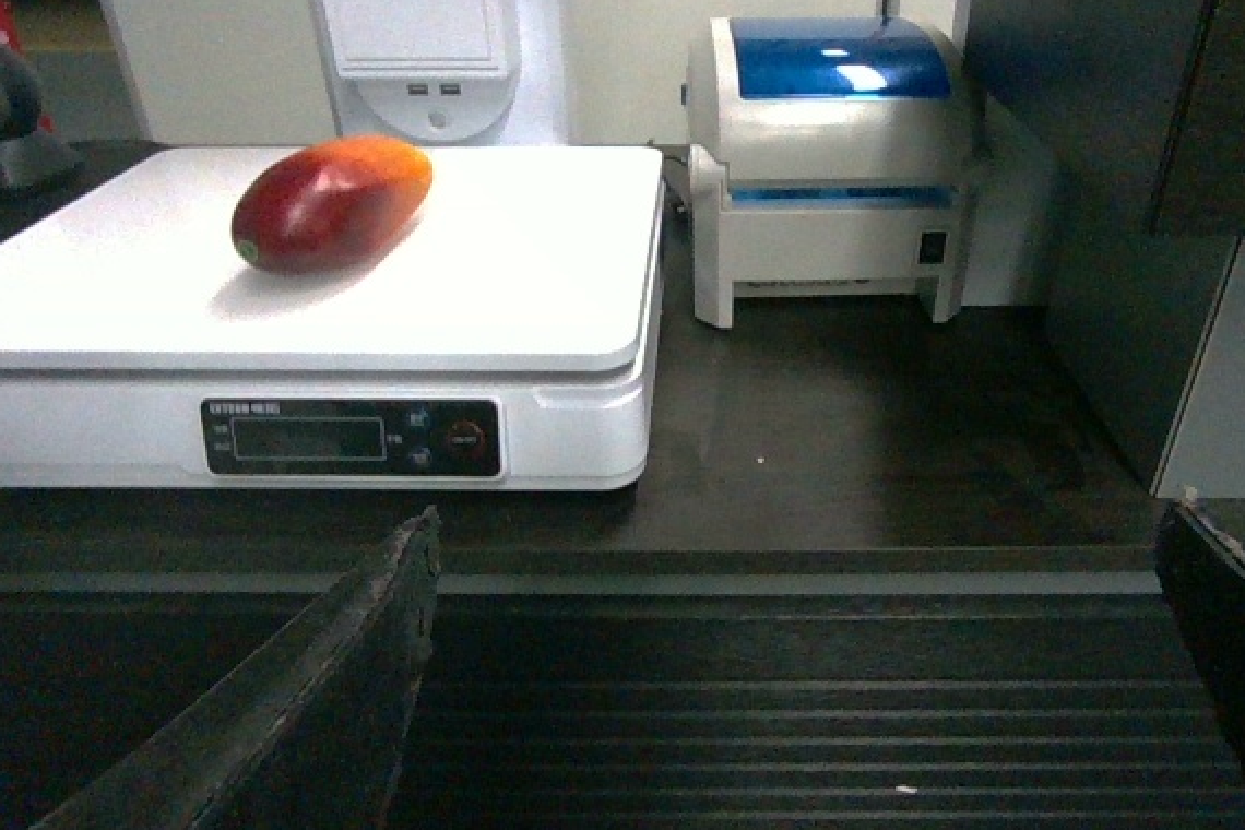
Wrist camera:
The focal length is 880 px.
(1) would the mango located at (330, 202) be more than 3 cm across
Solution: Yes.
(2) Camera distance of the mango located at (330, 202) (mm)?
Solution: Depth: 403 mm.
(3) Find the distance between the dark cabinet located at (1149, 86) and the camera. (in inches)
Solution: The dark cabinet located at (1149, 86) sits about 11.4 in away.
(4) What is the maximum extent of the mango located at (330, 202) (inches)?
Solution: 3.6 in or so.
